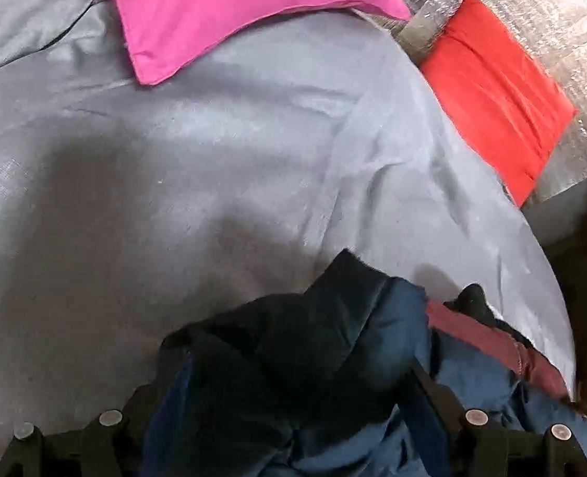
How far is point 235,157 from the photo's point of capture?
0.226m

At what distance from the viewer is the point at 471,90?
524mm

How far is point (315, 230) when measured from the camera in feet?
0.783

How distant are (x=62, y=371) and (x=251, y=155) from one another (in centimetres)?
19.0

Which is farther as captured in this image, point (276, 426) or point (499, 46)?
point (499, 46)

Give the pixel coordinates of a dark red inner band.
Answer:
[489, 334]

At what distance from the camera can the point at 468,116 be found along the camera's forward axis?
53.3 centimetres

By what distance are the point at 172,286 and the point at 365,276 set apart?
10.1cm

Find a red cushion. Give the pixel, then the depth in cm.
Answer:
(495, 84), 52.4 cm

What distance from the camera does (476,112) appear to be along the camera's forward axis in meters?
0.532

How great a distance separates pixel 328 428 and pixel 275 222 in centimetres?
15.0

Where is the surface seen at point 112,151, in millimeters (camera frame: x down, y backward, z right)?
(-57, -173, -112)

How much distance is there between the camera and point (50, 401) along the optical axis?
10.1 cm

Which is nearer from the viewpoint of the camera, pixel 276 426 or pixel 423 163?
pixel 276 426

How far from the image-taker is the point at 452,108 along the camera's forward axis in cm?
52.9

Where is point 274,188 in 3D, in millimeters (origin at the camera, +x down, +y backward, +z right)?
(-37, -234, -14)

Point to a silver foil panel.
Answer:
(552,6)

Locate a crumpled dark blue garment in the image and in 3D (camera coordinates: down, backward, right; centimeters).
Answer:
(343, 433), at (6.3, -8.9, 1.6)

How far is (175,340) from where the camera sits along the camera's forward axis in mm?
137

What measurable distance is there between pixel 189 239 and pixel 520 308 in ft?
1.449

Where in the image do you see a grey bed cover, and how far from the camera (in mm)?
(82,225), 147 mm

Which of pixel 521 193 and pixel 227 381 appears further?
pixel 521 193
